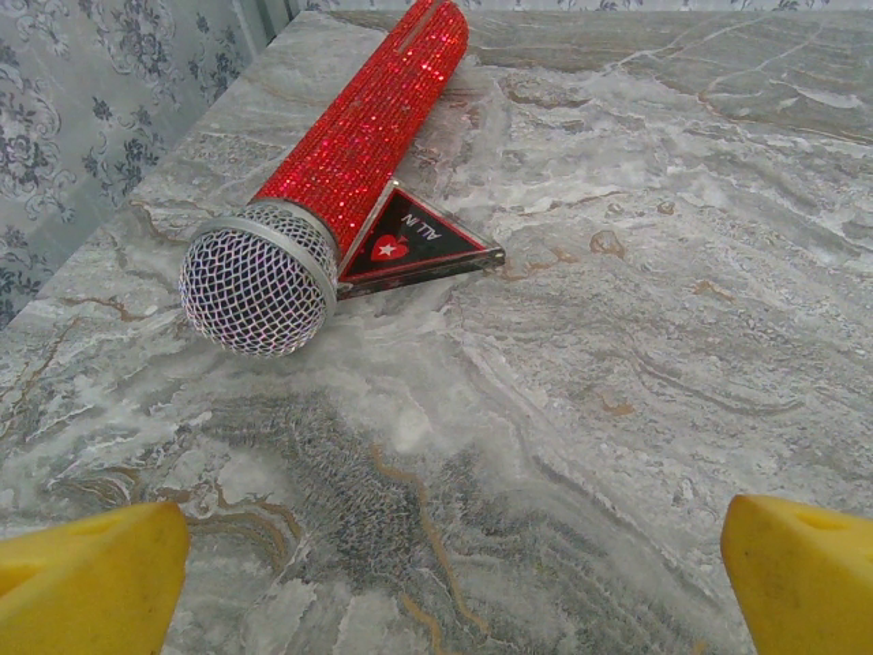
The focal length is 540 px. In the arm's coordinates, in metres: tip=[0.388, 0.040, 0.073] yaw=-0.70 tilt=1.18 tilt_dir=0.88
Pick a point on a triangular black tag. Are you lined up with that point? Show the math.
Triangular black tag: pixel (413, 244)
Where the gripper would land if lowered straight down: (452, 610)
Gap right in the picture ≈ -0.013 m
Gap up in the picture ≈ 0.130 m
Picture right, in the arm's axes = (cos(yaw), sin(yaw)) = (cos(-0.70), sin(-0.70)) = (0.765, -0.644)
Picture up, in the arm's axes = (-sin(yaw), cos(yaw)) = (0.644, 0.765)
Move = gap right × picture right + gap up × picture up = -0.013 × (0.765, -0.644) + 0.130 × (0.644, 0.765) = (0.074, 0.108) m
New position = tip + move = (0.388, 0.040) + (0.074, 0.108) = (0.462, 0.148) m
Length of the move = √(0.074² + 0.108²) = 0.131 m
Lined up (within 0.02 m)? 0.131 ≥ 0.02, so no
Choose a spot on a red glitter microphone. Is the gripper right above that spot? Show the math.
Red glitter microphone: pixel (259, 266)
Where the gripper would land if lowered straight down: (452, 610)
Gap right in the picture ≈ -0.058 m
Gap up in the picture ≈ 0.089 m
Picture right, in the arm's axes = (cos(yaw), sin(yaw)) = (cos(-0.70), sin(-0.70)) = (0.765, -0.644)
Picture up, in the arm's axes = (-sin(yaw), cos(yaw)) = (0.644, 0.765)
Move = gap right × picture right + gap up × picture up = -0.058 × (0.765, -0.644) + 0.089 × (0.644, 0.765) = (0.013, 0.105) m
New position = tip + move = (0.388, 0.040) + (0.013, 0.105) = (0.401, 0.145) m
Length of the move = √(0.013² + 0.105²) = 0.106 m
Lined up (within 0.02 m)? 0.106 ≥ 0.02, so no
